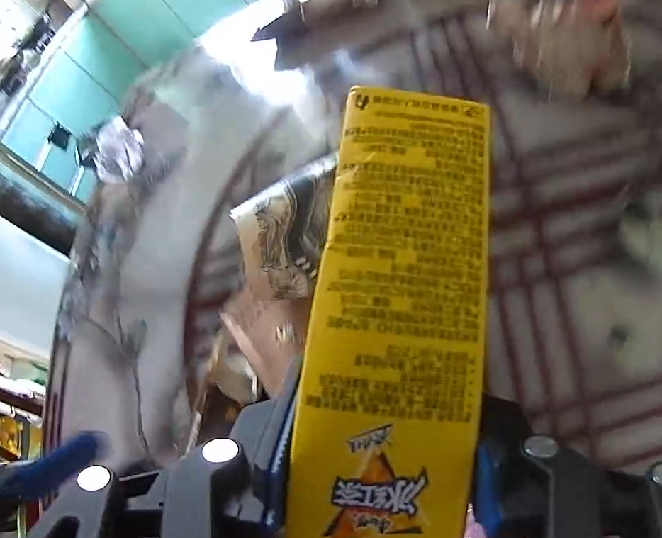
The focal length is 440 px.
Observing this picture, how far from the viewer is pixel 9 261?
1.44 metres

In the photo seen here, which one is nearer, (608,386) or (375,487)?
(375,487)

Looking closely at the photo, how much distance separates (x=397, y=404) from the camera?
0.09m

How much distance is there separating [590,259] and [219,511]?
191 mm

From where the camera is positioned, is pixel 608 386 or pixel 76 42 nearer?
pixel 608 386

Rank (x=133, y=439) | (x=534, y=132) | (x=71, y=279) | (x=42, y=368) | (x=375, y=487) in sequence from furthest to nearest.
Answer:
(x=42, y=368)
(x=71, y=279)
(x=133, y=439)
(x=534, y=132)
(x=375, y=487)

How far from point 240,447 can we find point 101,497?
0.03 metres

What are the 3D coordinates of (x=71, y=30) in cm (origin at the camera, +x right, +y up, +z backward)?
(-155.4, 133.9, -191.4)

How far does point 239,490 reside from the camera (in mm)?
77

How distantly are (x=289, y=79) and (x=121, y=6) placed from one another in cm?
256.0

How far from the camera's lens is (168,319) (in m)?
0.31

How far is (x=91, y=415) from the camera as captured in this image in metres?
0.32

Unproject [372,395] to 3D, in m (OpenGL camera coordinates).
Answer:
(0.008, -0.026, -0.088)

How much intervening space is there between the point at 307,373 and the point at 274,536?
0.04 meters

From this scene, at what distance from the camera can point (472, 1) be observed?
1.001ft

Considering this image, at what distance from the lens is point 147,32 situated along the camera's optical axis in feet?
7.55

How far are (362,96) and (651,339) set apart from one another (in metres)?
0.16

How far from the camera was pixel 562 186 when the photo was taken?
0.20m

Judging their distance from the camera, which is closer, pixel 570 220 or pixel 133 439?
pixel 570 220

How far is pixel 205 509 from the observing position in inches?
2.58

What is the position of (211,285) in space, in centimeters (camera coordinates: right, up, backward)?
(-8.5, -1.2, -30.4)

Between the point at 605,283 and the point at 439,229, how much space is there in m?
0.13

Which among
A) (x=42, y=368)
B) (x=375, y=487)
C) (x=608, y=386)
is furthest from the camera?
(x=42, y=368)
